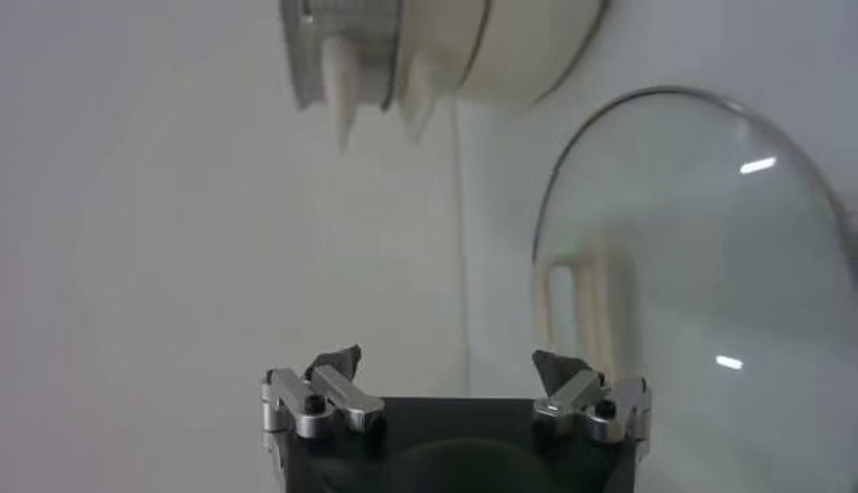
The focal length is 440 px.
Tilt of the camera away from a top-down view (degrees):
77°
